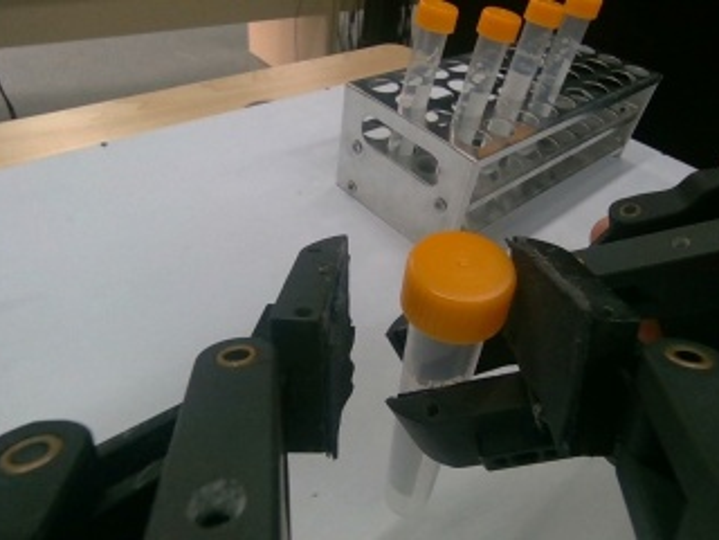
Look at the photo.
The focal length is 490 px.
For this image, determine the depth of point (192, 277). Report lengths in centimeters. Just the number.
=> 27
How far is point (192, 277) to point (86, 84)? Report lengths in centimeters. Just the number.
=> 195
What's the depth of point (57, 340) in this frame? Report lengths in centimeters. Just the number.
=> 23
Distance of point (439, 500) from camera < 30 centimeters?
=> Yes.
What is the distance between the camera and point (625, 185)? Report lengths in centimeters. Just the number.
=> 39
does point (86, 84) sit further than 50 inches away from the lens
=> Yes.
